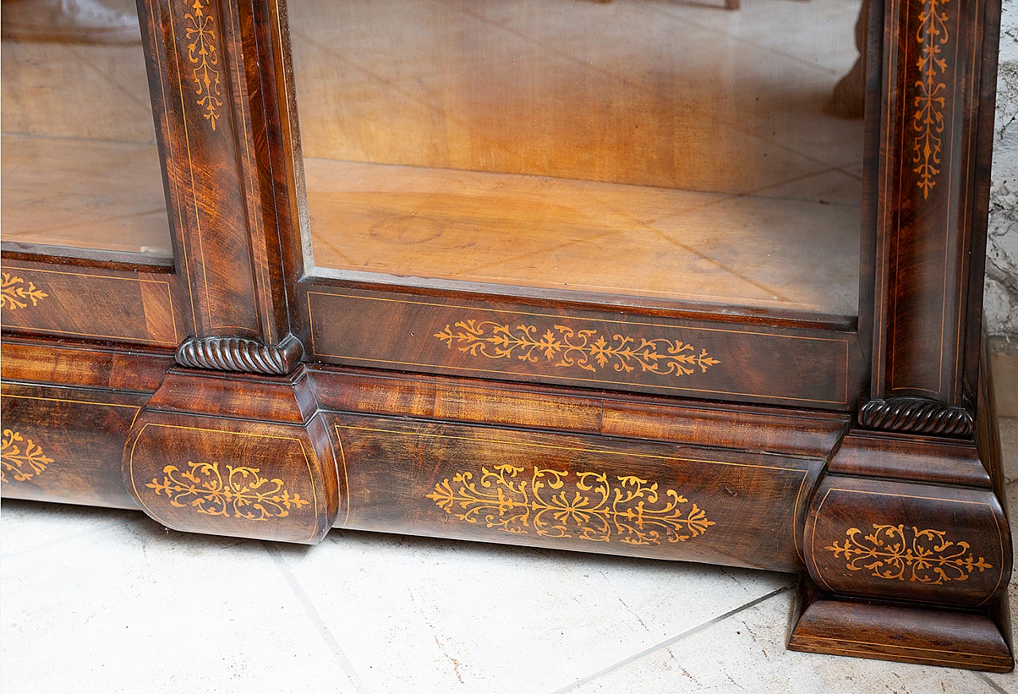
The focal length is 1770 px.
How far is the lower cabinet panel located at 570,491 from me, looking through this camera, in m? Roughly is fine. I'd say 1.43 meters.
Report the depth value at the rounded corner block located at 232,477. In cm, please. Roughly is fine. Its depth is about 145 centimeters.
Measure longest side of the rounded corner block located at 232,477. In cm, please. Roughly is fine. I'd put the rounded corner block located at 232,477 at 18 centimeters.
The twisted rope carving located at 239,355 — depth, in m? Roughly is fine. Depth: 1.43 meters.
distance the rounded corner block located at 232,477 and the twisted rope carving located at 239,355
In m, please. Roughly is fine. About 0.10 meters apart.
